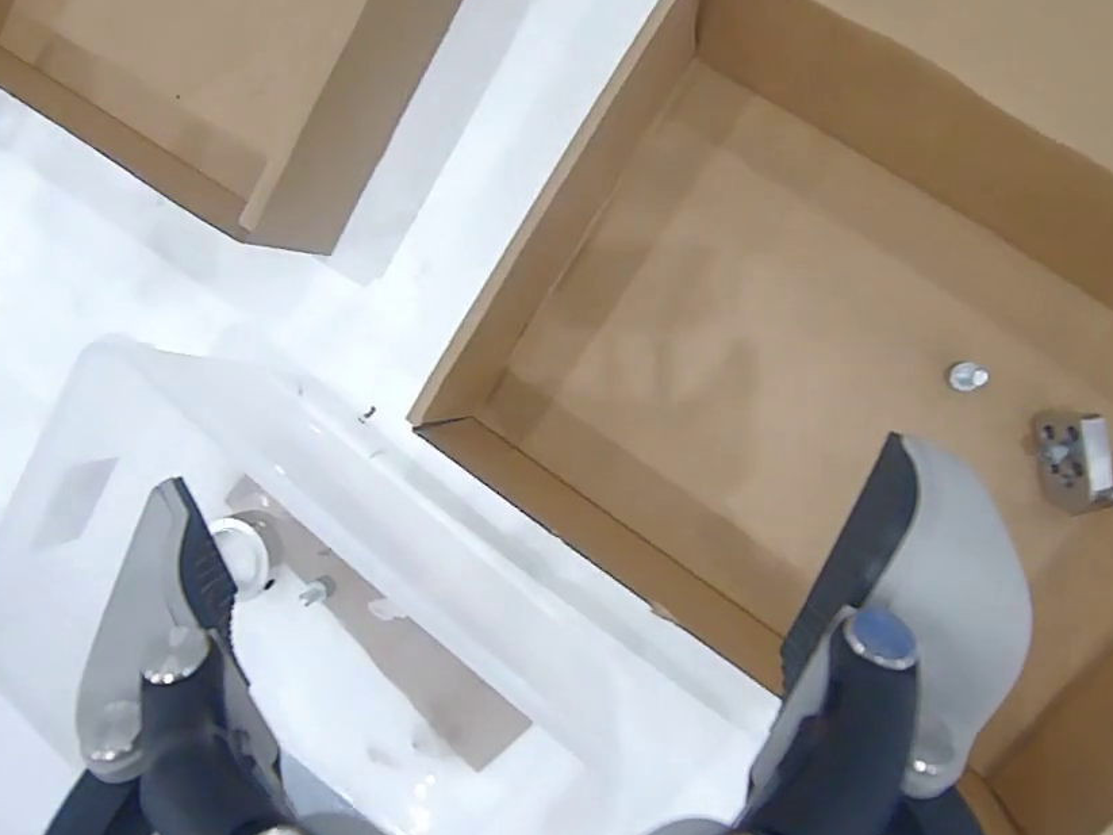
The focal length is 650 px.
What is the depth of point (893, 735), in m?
0.07
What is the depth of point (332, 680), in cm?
37.7
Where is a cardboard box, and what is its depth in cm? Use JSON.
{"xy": [766, 275], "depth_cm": 29.9}
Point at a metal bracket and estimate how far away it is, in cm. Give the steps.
Location: (1078, 459)
Opposite edges: (1074, 412), (1097, 508)
Size in pixels = √((1097 - 1074)² + (508 - 412)²) = 99 px
Physical size ≈ 4.0 cm
Depth = focal length · physical size / size in pixels = 650 · 4.0 / 99 = 26.3 cm
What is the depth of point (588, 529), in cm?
29.2
